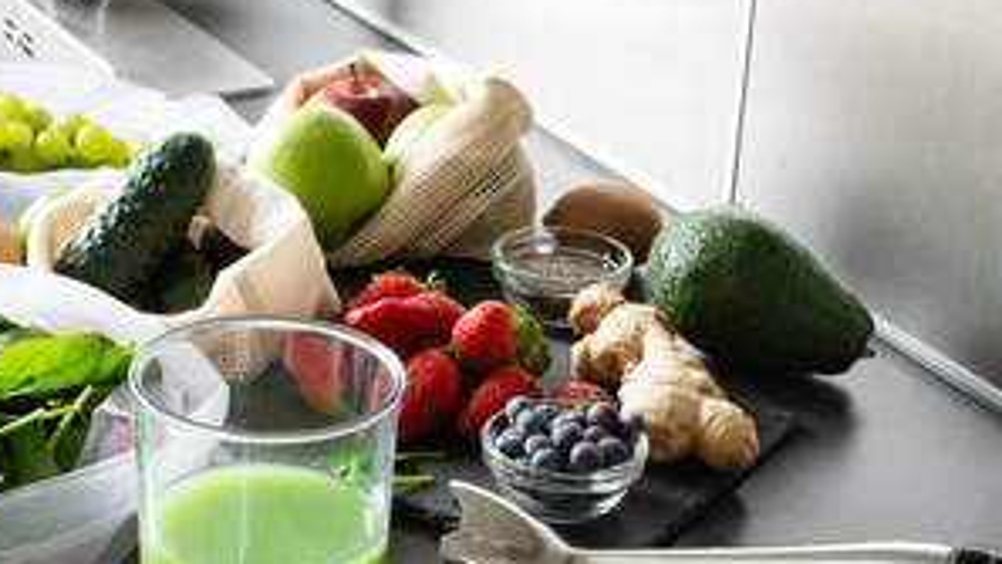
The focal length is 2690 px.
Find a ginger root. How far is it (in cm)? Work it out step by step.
Pixel: (659, 379)
Edges: (575, 298), (747, 467)
Apparent size = √((747 - 575)² + (467 - 298)²) = 241 px
Real size ≈ 9.5 cm
Depth = focal length · real size / apparent size = 2690 · 9.5 / 241 = 106.0 cm
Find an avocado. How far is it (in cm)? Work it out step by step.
Pixel: (754, 295)
Edges: (656, 241), (868, 352)
Apparent size = √((868 - 656)² + (352 - 241)²) = 239 px
Real size ≈ 9.8 cm
Depth = focal length · real size / apparent size = 2690 · 9.8 / 239 = 110.3 cm
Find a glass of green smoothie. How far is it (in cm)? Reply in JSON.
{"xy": [264, 555], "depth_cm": 83.1}
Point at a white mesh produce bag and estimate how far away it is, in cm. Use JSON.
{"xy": [45, 92], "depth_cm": 128.0}
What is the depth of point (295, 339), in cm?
87.0
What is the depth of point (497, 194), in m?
1.200
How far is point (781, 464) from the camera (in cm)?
106.6
